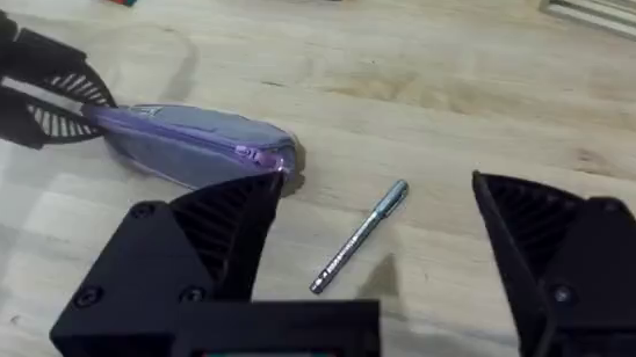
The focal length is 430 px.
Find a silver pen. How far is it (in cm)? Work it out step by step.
Pixel: (360, 234)
Edges: (312, 292), (407, 182)
Span in pixels = sqrt((407 - 312)**2 + (292 - 182)**2) = 145 px
Real span ~ 14.2 cm
Depth = focal length * real span / span in pixels = 430 * 14.2 / 145 = 42.1 cm
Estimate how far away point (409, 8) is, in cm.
54.5
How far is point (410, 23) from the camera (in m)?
0.54
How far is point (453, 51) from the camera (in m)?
0.51
